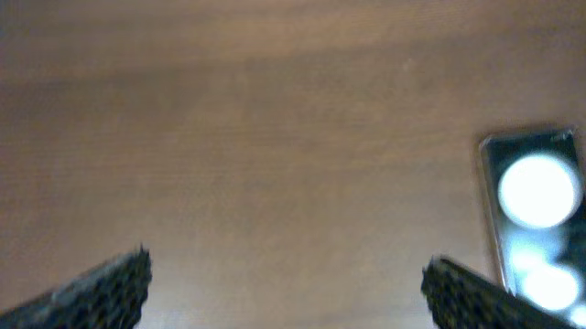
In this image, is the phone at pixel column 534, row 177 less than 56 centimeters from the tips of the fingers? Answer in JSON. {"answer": true}
